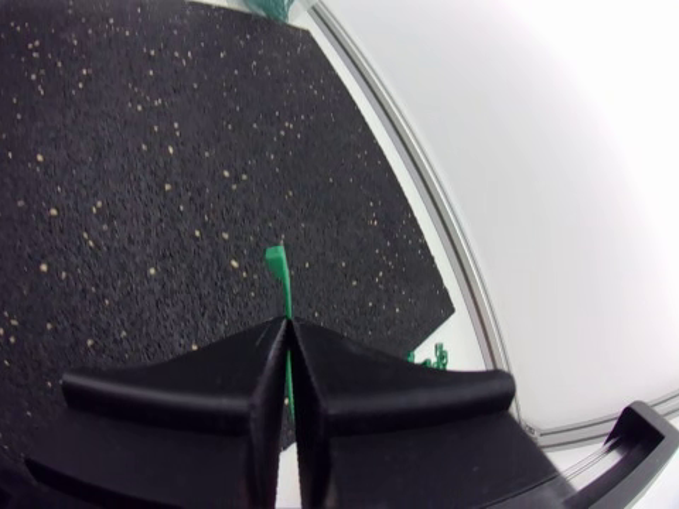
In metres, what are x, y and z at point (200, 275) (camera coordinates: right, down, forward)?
(-0.110, 0.017, 0.238)

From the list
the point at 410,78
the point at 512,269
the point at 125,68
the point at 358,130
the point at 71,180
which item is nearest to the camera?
the point at 71,180

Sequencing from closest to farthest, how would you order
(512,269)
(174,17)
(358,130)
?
(174,17), (358,130), (512,269)

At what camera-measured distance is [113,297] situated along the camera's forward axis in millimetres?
183

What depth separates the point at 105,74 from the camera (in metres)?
0.221

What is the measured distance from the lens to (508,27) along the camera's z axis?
415 mm

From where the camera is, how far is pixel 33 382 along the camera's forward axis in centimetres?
12.2

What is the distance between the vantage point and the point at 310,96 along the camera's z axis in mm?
437

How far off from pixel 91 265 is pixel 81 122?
13.5 centimetres

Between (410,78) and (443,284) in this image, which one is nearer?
(443,284)

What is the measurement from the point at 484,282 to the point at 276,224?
1.433 ft

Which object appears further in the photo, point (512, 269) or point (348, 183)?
point (512, 269)

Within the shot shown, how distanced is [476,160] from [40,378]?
658 mm

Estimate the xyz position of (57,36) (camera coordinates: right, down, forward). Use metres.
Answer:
(-0.298, -0.241, 0.183)

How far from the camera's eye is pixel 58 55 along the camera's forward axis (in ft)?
0.603

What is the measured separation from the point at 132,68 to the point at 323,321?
335mm

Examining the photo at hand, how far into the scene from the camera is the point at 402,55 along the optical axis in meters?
0.569

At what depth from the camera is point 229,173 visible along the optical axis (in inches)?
11.49

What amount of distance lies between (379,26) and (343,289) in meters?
0.591

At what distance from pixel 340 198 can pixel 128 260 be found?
258mm

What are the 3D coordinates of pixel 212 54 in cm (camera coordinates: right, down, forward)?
(-15.5, -26.0, 33.3)

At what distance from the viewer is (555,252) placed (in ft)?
1.571

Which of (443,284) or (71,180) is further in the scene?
(443,284)
